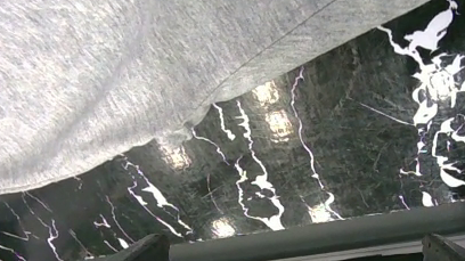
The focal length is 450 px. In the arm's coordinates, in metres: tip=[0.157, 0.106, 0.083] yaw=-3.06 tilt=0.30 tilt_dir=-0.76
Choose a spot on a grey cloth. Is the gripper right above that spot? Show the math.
Grey cloth: at (89, 30)
Spot straight below the gripper: (325, 132)
Offset right in the image: about -0.103 m
Offset up in the image: about 0.045 m
Image right, in the arm's axes = (cos(yaw), sin(yaw)) = (cos(-3.06), sin(-3.06)) = (-0.997, -0.082)
Image up, in the arm's axes = (-sin(yaw), cos(yaw)) = (0.082, -0.997)
Move = offset right * image right + offset up * image up = -0.103 * (-0.997, -0.082) + 0.045 * (0.082, -0.997) = (0.106, -0.036) m
New position = tip + move = (0.157, 0.106) + (0.106, -0.036) = (0.263, 0.070) m
Length of the move = sqrt(0.106^2 + (-0.036)^2) = 0.112 m
Lined up (within 0.02 m)? 0.112 >= 0.02, so no
